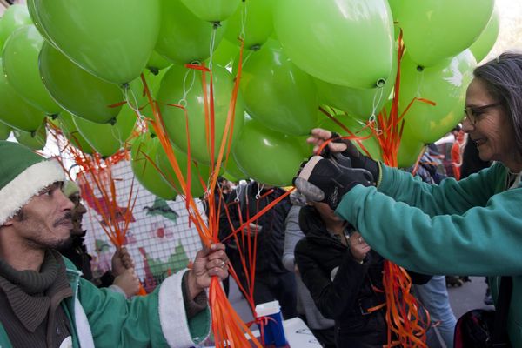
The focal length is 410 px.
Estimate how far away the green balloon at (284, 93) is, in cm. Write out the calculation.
Opposite edges: (275, 41), (275, 131)
True size ~ 29.5 cm
Apparent size = 131 - 41 = 90 px
Depth = focal length * true size / apparent size = 410 * 29.5 / 90 = 134.4 cm
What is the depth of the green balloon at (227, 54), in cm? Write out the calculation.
Opposite edges: (231, 42), (220, 65)
True size ~ 9.7 cm
Apparent size = sqrt((231 - 220)**2 + (65 - 42)**2) = 25 px
Depth = focal length * true size / apparent size = 410 * 9.7 / 25 = 159.1 cm
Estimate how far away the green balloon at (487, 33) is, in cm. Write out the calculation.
Opposite edges: (496, 6), (478, 63)
True size ~ 25.0 cm
Apparent size = sqrt((496 - 478)**2 + (63 - 6)**2) = 60 px
Depth = focal length * true size / apparent size = 410 * 25.0 / 60 = 170.8 cm
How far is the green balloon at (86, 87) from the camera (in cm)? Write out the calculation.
Opposite edges: (39, 57), (121, 108)
True size ~ 31.8 cm
Apparent size = sqrt((121 - 39)**2 + (108 - 57)**2) = 97 px
Depth = focal length * true size / apparent size = 410 * 31.8 / 97 = 134.4 cm
